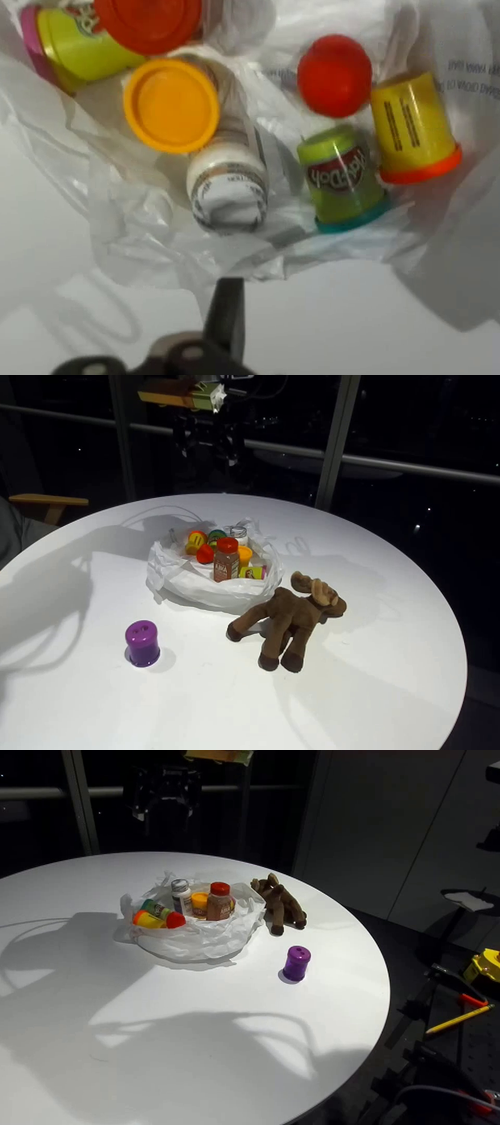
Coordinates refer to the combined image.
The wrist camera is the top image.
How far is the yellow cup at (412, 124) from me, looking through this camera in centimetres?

31.8 centimetres

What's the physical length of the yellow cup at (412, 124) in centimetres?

6.0 centimetres

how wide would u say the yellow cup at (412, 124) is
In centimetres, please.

4.2 centimetres

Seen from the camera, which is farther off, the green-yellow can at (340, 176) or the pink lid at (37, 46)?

the green-yellow can

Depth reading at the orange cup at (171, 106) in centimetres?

29.9 centimetres

